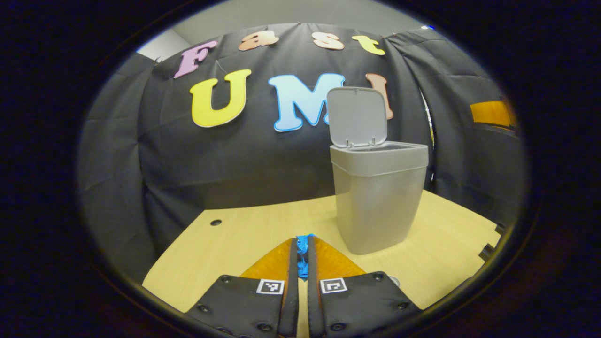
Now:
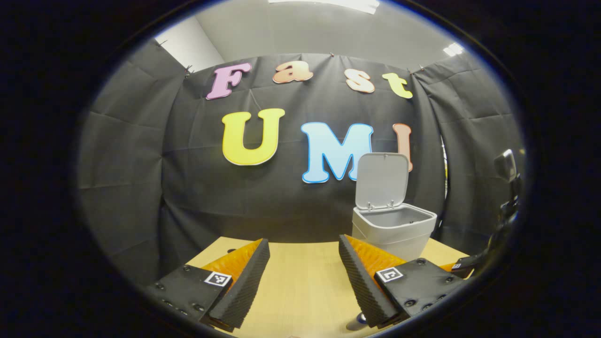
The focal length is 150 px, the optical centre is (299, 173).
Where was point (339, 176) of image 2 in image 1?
[313, 122]
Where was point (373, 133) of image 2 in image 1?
[345, 81]
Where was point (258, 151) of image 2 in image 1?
[226, 109]
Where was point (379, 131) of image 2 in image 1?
[351, 80]
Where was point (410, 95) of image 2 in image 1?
[383, 52]
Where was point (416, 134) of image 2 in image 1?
[392, 86]
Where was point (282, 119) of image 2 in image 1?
[249, 77]
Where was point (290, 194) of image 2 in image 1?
[264, 146]
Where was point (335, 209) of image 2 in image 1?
[314, 157]
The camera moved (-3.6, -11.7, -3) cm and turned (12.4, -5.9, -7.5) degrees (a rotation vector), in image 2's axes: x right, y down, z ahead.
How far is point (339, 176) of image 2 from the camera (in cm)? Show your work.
Same point in image 1: (313, 122)
Lens distortion: too large to triangulate
Depth by eye ≈ 75.0 cm
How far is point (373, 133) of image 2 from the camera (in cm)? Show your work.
Same point in image 1: (345, 81)
Lens distortion: too large to triangulate
Depth by eye ≈ 77.5 cm
